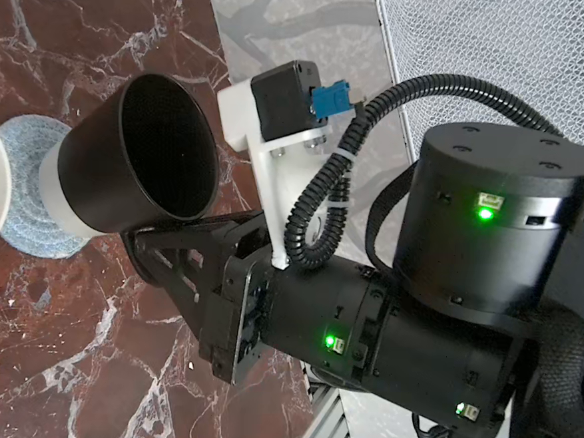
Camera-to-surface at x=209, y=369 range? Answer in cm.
46.0 centimeters
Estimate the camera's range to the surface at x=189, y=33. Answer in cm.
50.7 centimeters
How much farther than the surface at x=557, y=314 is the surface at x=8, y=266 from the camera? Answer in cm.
9.9 centimeters
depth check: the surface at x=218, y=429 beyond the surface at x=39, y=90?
Yep
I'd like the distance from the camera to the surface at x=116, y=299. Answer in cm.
36.8 centimeters
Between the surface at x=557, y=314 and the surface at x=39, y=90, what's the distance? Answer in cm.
35.1 centimeters
